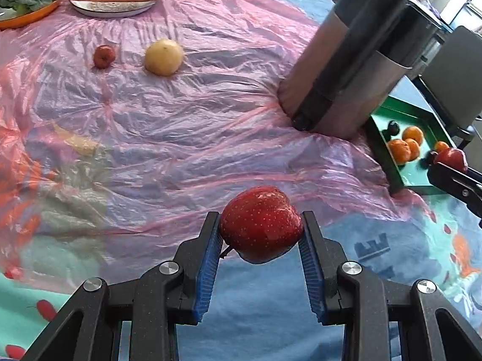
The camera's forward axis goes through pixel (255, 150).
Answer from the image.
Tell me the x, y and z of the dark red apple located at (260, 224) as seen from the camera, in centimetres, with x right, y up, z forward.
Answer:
(0.1, -2.8, 9.9)
